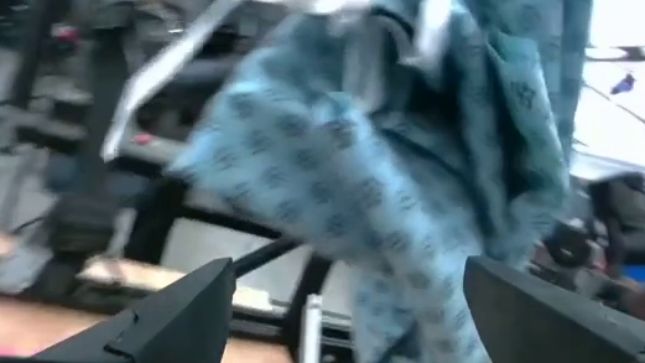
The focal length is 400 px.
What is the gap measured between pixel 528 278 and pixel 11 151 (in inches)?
43.47

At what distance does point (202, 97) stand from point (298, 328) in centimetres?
46.3

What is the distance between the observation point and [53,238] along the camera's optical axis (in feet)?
1.707

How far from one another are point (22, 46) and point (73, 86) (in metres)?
0.137

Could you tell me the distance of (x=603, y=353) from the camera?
6.2cm

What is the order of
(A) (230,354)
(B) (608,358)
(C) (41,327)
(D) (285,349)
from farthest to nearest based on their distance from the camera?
(D) (285,349)
(A) (230,354)
(C) (41,327)
(B) (608,358)

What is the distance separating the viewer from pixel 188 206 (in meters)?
1.054

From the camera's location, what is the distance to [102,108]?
52.6 centimetres

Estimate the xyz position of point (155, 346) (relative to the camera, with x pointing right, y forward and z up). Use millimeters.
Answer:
(-26, 62, -26)

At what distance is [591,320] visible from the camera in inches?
2.71

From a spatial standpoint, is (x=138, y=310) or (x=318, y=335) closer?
(x=138, y=310)

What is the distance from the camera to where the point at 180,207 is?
1013 millimetres

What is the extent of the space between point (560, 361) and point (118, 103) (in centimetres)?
57.9

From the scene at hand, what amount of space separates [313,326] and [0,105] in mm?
829

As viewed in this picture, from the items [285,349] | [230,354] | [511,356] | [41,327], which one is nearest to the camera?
[511,356]

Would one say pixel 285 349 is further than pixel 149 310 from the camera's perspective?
Yes

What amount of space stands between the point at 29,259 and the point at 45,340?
0.511 ft

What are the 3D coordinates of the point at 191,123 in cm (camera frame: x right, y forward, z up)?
(-11.1, 33.8, 4.9)

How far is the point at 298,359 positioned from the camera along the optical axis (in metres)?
0.636

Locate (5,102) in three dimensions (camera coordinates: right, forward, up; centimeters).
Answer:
(-69.9, 87.0, 17.5)

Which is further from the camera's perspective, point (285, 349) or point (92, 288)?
point (285, 349)

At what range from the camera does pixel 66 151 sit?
2.957 feet

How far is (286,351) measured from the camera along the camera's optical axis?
0.661m
